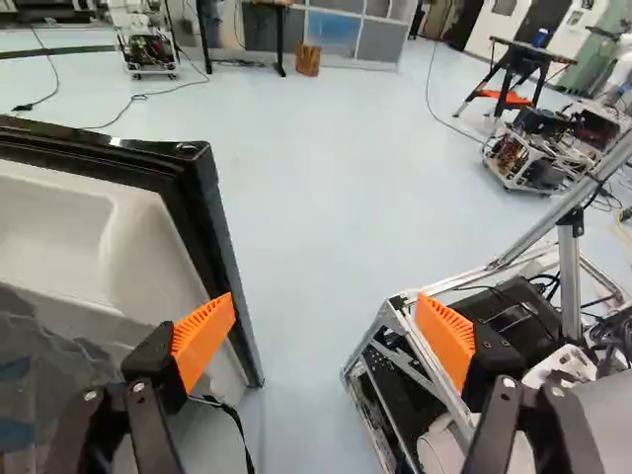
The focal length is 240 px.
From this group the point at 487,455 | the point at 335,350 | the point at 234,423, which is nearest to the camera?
the point at 487,455

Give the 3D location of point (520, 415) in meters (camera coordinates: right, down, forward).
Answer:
(0.084, 0.073, 0.099)

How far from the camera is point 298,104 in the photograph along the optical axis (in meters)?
2.427

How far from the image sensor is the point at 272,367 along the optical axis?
0.806 metres

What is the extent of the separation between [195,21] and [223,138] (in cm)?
217.2

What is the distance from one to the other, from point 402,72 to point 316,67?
5.871 feet

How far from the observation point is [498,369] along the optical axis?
108 mm

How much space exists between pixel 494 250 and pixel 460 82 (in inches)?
168.20

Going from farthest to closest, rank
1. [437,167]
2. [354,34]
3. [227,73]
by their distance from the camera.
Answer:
[354,34], [227,73], [437,167]

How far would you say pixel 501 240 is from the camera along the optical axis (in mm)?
1443

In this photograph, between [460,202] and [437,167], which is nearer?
[460,202]

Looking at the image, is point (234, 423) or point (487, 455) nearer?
point (487, 455)

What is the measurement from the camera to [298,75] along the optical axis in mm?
3059

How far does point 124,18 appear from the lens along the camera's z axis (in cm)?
200.7

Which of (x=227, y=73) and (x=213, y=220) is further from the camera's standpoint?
(x=227, y=73)

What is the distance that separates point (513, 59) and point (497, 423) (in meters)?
3.551

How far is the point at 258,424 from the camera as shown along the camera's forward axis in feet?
2.290

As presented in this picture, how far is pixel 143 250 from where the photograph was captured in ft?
0.652

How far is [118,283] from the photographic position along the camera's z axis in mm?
185

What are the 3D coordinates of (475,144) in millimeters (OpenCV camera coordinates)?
(1532, -1043, 2391)

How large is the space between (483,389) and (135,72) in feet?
11.036

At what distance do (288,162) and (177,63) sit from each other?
1.940 metres

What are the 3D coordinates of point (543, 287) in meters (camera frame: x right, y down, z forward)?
(0.505, 0.095, 0.538)
